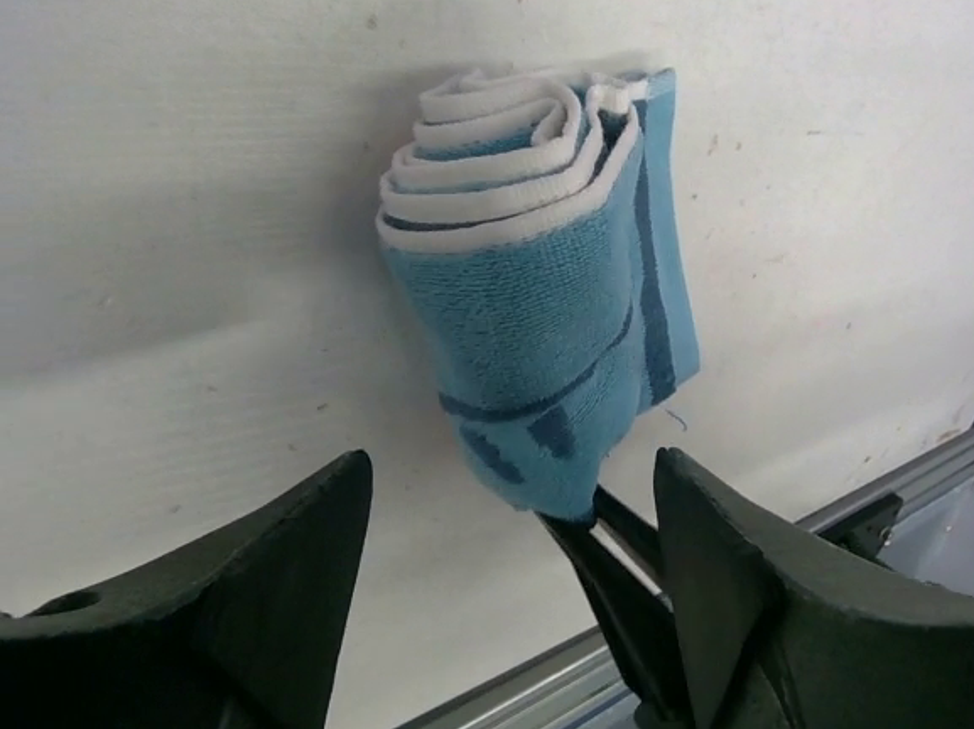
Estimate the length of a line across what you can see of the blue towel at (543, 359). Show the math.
Physical size ≈ 12.2 cm
Opposite edges: (519, 75), (557, 516)
Size in pixels = √((557 − 519)² + (516 − 75)²) = 443 px
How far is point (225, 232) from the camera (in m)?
0.165
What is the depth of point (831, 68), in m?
0.271
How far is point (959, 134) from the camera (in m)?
0.357
